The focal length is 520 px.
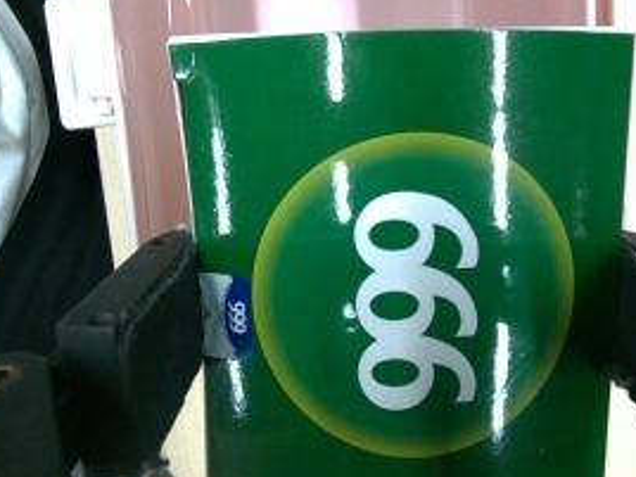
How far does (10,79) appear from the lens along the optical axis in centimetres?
32.7

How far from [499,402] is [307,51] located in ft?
0.207

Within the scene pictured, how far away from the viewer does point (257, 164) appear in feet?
0.262

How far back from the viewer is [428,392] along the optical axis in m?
0.083

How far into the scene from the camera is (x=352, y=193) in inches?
3.06

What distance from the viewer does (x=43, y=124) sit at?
35.6cm

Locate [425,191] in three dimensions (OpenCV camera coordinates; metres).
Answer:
(0.016, -0.007, 0.076)

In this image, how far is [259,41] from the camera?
75 mm

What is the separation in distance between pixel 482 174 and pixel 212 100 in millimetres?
42

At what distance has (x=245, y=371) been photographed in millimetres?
89

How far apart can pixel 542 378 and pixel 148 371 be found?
0.201 ft

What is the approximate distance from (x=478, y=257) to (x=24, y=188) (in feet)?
1.178

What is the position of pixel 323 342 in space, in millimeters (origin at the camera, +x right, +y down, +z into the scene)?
(1, 17, 84)

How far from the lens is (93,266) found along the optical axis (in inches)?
15.30
